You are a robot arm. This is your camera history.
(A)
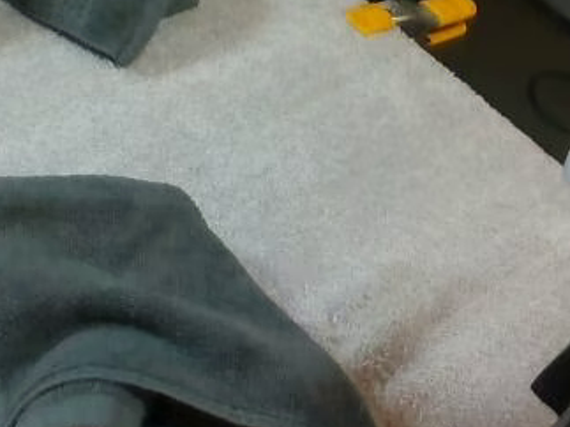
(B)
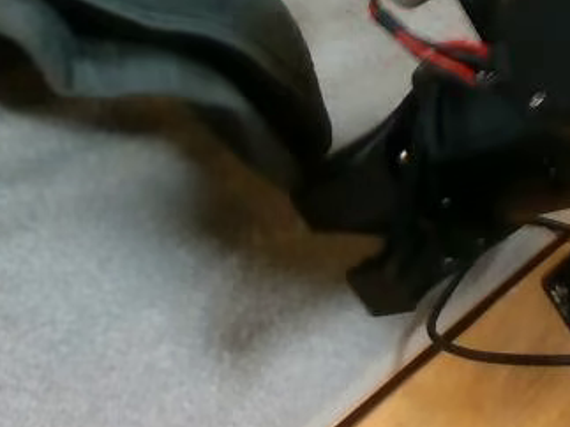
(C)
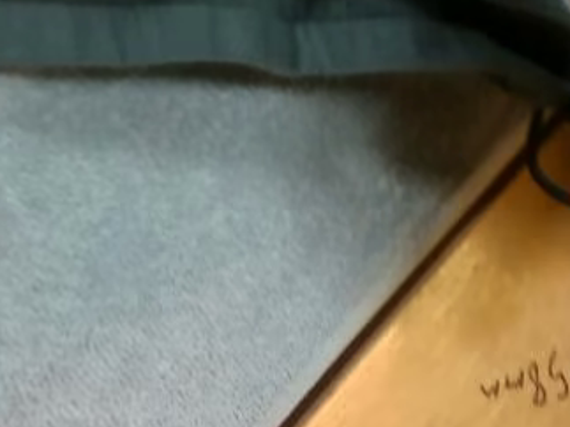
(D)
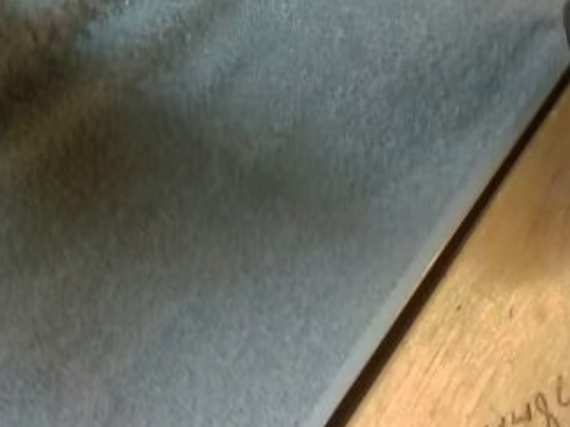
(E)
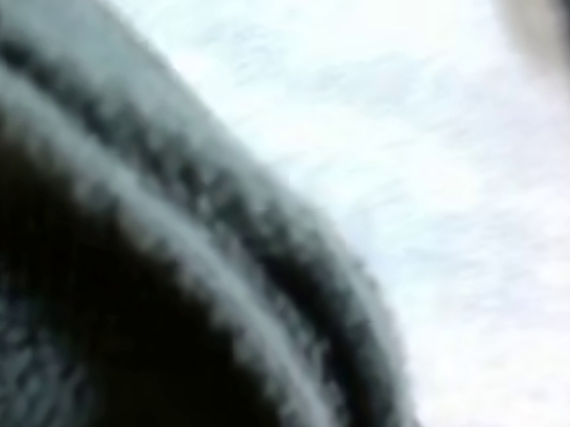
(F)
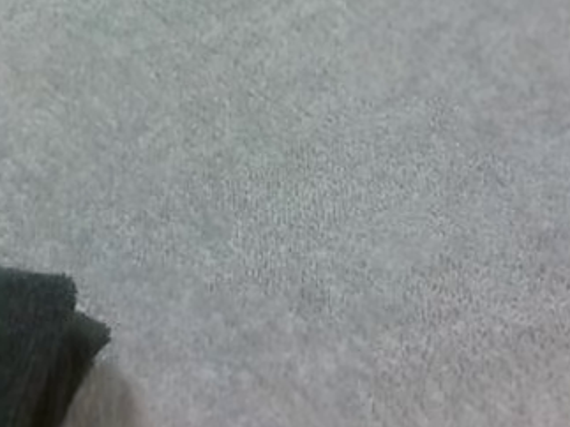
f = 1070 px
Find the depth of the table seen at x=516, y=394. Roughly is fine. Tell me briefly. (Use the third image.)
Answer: 432 mm.
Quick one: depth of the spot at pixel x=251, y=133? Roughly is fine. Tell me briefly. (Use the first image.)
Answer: Approximately 688 mm.
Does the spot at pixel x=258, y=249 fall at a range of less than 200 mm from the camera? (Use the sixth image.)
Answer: no
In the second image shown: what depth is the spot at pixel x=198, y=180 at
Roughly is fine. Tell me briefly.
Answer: Around 468 mm.
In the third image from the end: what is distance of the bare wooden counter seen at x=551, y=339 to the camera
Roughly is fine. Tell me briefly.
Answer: Close to 447 mm.
